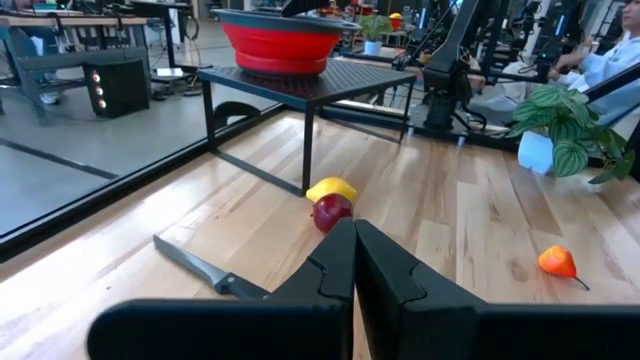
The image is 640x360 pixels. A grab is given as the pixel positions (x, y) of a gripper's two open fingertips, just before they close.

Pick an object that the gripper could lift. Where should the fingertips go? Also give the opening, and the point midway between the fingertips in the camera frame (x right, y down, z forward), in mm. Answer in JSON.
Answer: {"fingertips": [[530, 257], [584, 277]], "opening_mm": 52, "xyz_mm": [258, 93, 353]}

